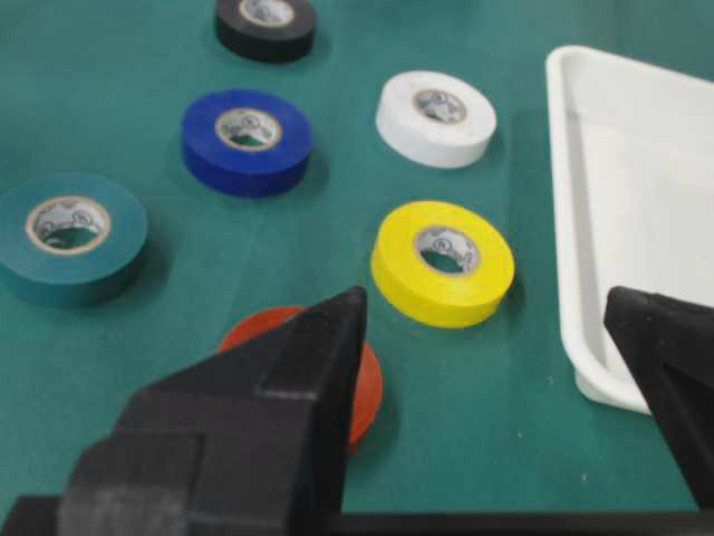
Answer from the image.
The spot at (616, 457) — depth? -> It's about 34.2cm away.
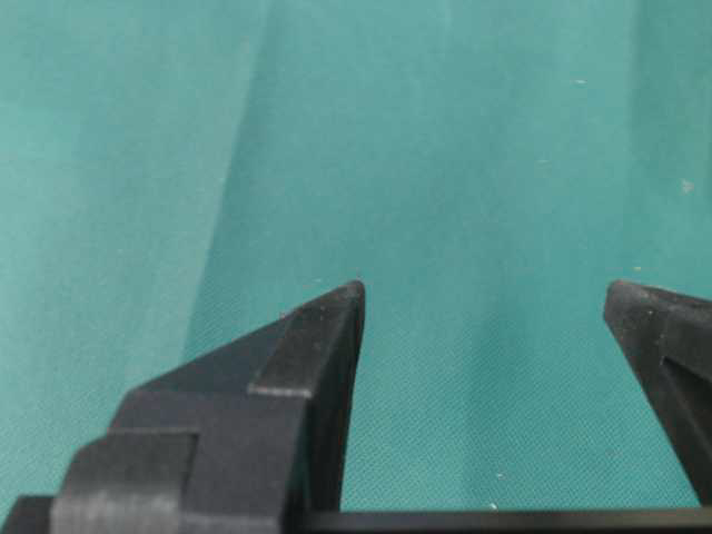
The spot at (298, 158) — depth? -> It's about 25.3cm away.
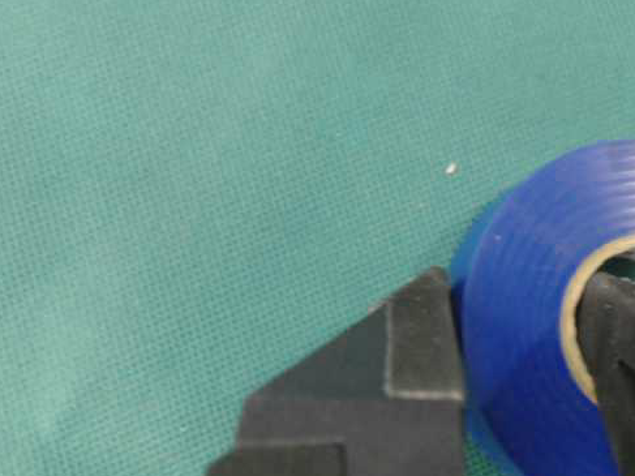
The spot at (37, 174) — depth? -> It's about 16.4cm away.
